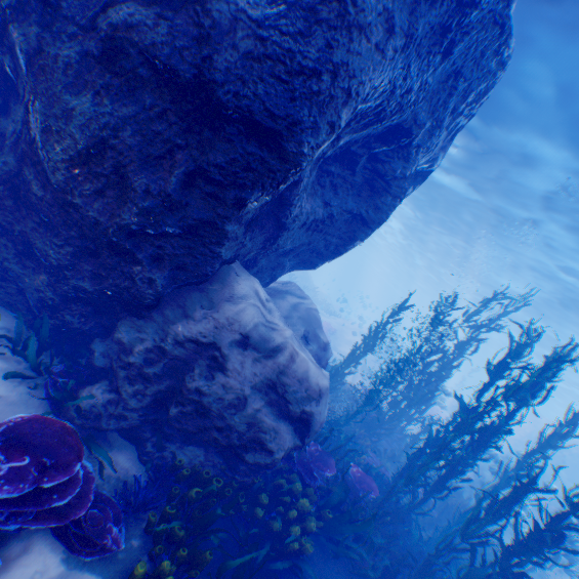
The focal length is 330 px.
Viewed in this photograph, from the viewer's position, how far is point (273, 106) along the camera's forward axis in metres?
3.71

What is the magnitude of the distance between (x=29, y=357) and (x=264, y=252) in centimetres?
437

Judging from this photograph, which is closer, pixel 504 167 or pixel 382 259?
pixel 504 167

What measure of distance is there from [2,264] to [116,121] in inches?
132

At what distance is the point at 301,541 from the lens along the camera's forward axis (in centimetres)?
553

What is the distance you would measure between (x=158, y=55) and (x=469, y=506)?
12.1m

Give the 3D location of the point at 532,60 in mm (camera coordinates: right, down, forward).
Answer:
(7034, -6614, 9835)

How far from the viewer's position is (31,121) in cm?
383

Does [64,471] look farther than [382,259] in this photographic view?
No

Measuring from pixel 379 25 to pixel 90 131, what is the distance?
142 inches

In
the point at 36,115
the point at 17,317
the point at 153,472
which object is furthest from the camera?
the point at 17,317

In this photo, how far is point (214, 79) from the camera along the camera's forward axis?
11.5ft

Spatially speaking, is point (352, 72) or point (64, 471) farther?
point (352, 72)

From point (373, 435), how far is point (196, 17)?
473 inches

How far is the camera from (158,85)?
3640 mm

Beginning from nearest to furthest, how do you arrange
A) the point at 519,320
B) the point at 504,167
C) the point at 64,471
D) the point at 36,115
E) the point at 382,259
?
the point at 64,471
the point at 36,115
the point at 504,167
the point at 519,320
the point at 382,259

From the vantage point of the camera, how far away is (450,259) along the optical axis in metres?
30.7

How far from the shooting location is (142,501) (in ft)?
15.0

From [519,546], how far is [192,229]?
26.5ft

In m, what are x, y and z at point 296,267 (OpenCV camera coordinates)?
(0.19, -0.58, 8.98)

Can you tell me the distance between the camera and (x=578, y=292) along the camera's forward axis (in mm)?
18535

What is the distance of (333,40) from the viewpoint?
12.2 feet

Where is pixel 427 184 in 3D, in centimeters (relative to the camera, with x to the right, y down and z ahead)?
(887, -669, 2146)
